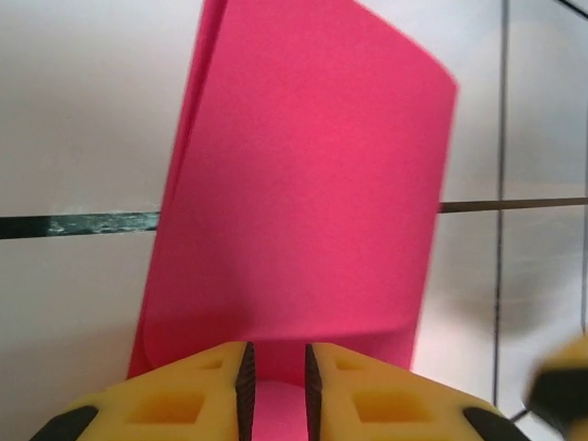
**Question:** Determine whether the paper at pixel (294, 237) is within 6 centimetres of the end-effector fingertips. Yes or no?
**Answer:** yes

